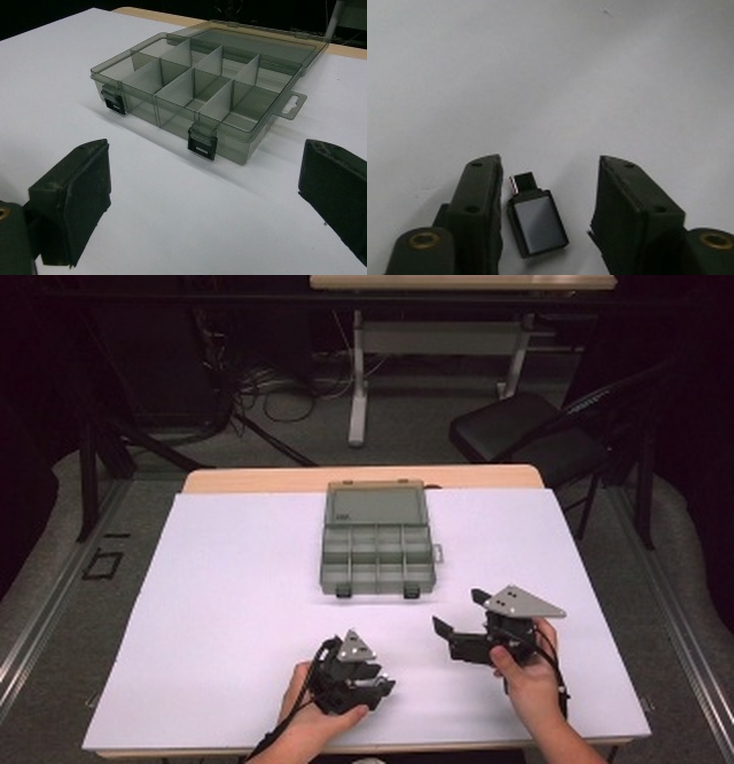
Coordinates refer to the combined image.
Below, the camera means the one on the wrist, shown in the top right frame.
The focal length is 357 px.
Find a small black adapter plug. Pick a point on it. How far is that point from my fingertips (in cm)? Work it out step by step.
Where the fingertips would meet: at (557, 192), depth ≈ 11.2 cm
Small black adapter plug: at (536, 226), depth ≈ 10.9 cm
Ahead = object depth − fingertip depth = 10.9 − 11.2 = -0.3 cm
Right of the fingertips ≈ -0.7 cm
Down from the fingertips ≈ 1.0 cm
Straight-line distance = √(ahead² + right² + down²) = √((-0.3)² + (-0.7)² + 1.0²) = 1.3 cm
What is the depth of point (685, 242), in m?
0.068
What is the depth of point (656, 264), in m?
0.073
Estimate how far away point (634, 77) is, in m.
0.151
